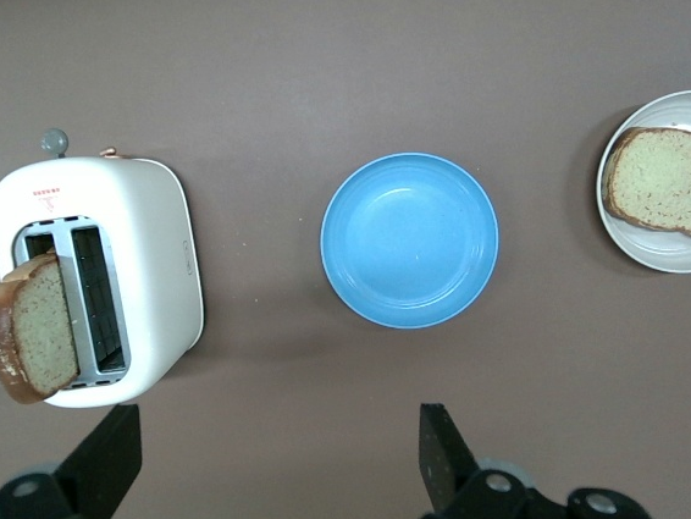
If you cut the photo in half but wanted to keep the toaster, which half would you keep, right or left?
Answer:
left
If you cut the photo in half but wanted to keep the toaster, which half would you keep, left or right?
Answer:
left
